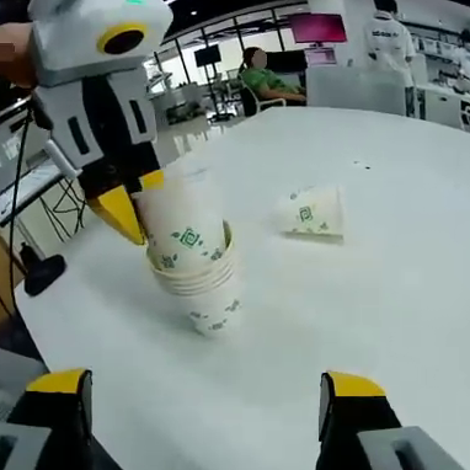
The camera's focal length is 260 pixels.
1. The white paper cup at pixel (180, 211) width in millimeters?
59 millimetres
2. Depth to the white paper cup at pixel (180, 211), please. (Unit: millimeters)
174 millimetres
